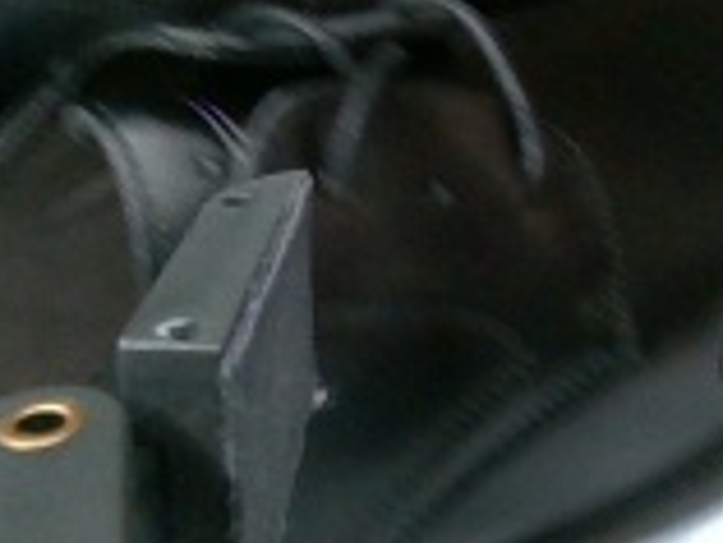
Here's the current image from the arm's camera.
For the spot at pixel 720,531 and the spot at pixel 246,388, which is farther from the camera?
Answer: the spot at pixel 720,531
How far into the scene is the spot at pixel 154,490, counting from the camera? No need to be exact. Write numbers in words.
Answer: seven centimetres
How far away from the viewer does the spot at pixel 57,236 sit? No need to be exact. Write numbers in words.
Answer: eighteen centimetres
Checking: how far is the spot at pixel 75,117 from my camera right now? No need to be exact. Write numbers in words.
Answer: eighteen centimetres
